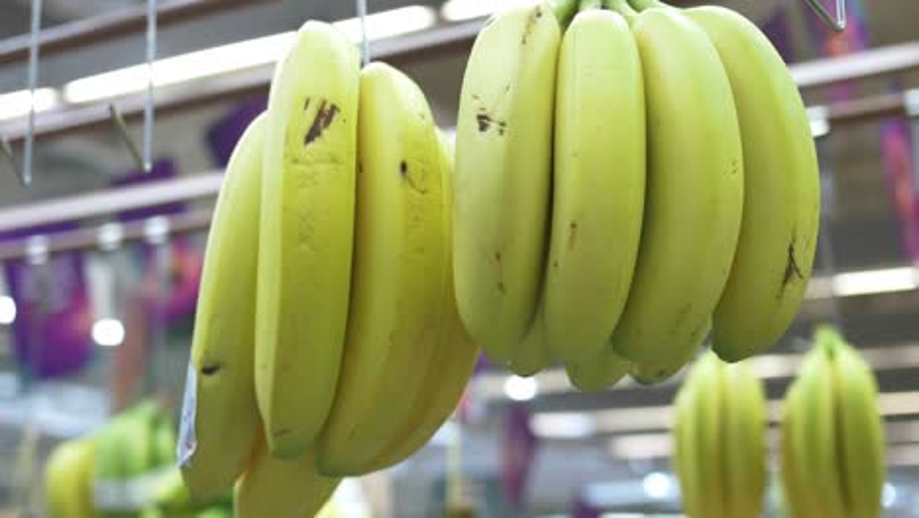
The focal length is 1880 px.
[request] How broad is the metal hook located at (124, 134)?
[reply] The physical width of the metal hook located at (124, 134) comes out to 0.5cm.
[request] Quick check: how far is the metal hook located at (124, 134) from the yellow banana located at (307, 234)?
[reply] Taking depth into account, the metal hook located at (124, 134) and the yellow banana located at (307, 234) are 22.2cm apart.
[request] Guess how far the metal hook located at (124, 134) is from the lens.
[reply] Measured from the camera, the metal hook located at (124, 134) is 101.2cm away.
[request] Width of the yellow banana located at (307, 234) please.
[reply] Measured across, the yellow banana located at (307, 234) comes to 3.8cm.
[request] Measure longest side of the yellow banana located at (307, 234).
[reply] The longest side of the yellow banana located at (307, 234) is approximately 19.1cm.
